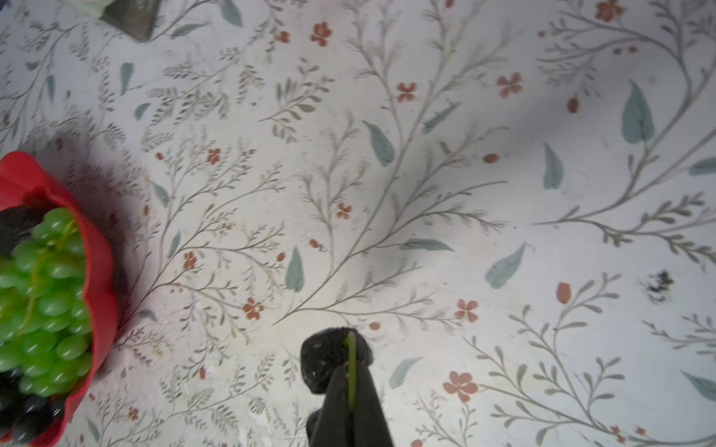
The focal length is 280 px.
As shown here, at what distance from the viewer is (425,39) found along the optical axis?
187 mm

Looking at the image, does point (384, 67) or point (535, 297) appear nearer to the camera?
point (535, 297)

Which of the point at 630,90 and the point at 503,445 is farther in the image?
the point at 503,445

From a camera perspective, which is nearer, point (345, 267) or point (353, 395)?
point (353, 395)

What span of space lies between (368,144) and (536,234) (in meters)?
0.118

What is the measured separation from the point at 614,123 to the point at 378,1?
162 millimetres

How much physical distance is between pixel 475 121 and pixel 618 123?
73 millimetres

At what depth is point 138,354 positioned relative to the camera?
273 millimetres

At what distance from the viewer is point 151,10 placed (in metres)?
0.249

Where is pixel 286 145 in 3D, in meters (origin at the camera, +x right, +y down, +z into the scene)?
(-0.056, -0.057, 0.220)

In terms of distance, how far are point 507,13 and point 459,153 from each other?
82 mm

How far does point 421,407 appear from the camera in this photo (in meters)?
0.192

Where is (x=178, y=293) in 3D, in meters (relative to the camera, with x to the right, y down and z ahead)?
(-0.164, 0.060, 0.256)

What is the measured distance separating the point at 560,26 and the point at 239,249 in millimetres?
260

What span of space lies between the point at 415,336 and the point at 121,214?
0.971 feet

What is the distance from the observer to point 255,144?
22.9 centimetres

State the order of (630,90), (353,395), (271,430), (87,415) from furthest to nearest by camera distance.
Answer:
(87,415) > (271,430) > (630,90) > (353,395)

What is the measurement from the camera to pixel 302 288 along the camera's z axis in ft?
0.717

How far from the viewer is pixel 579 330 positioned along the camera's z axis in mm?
165

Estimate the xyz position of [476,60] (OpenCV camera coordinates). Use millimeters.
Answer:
(74, -96, 178)

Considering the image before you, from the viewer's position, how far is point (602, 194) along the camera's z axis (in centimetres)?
16.0

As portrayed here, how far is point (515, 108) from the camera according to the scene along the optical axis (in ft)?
0.565

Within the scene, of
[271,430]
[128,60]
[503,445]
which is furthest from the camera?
[128,60]
